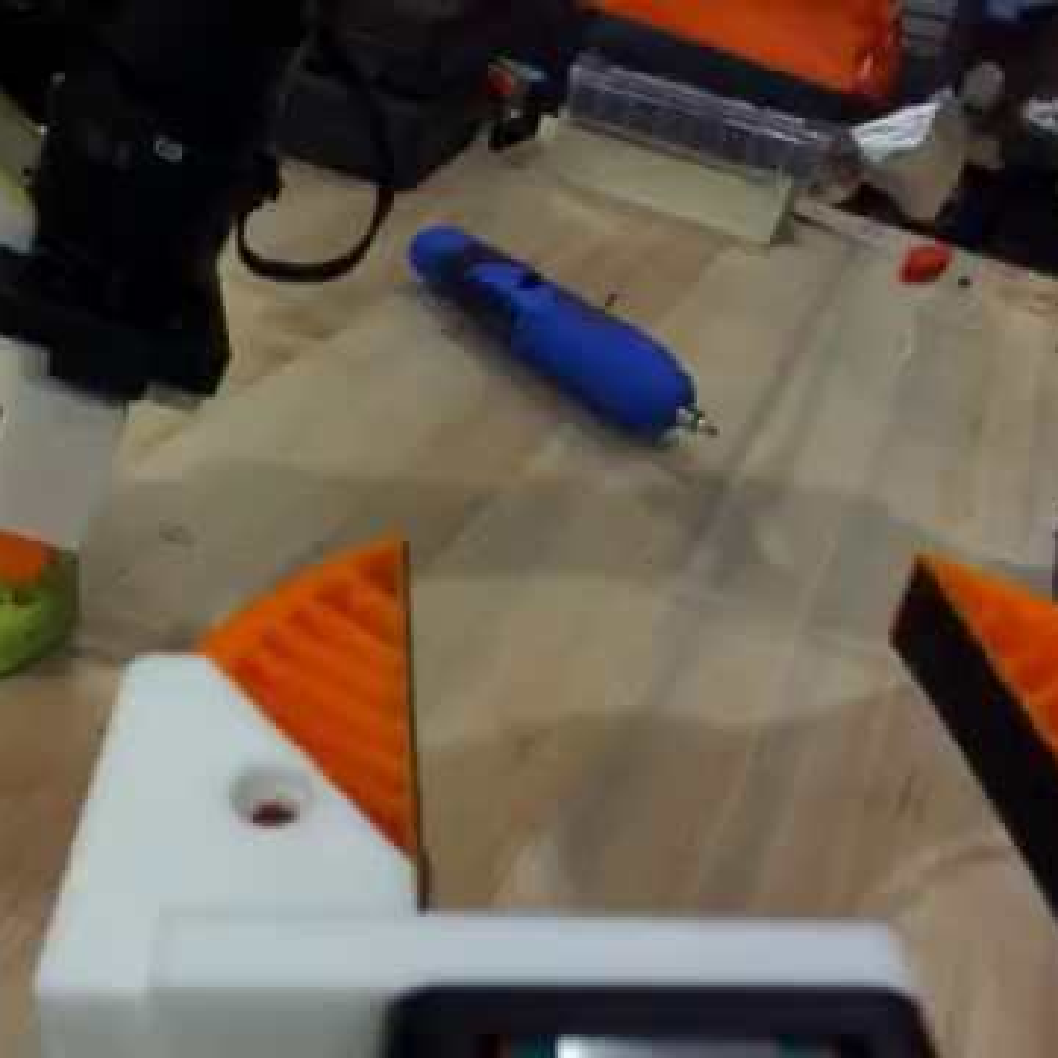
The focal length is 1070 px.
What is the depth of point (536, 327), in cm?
57.2
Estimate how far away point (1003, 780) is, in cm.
15.9
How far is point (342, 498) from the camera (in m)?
0.473
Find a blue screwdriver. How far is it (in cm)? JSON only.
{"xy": [565, 336], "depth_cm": 55.9}
